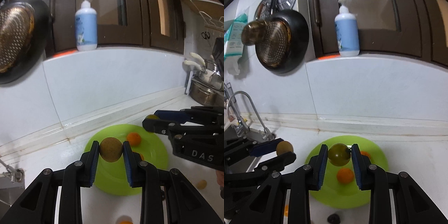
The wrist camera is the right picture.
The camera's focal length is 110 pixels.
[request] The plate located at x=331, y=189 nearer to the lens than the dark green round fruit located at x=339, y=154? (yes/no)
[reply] No.
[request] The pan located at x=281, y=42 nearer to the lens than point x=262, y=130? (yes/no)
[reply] Yes.
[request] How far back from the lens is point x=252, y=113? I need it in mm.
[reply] Roughly 508 millimetres from the viewpoint.
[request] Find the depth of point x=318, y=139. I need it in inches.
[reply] Roughly 14.3 inches from the viewpoint.
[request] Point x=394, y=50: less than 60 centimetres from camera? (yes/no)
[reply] Yes.
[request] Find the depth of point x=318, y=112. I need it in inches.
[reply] Looks like 14.8 inches.
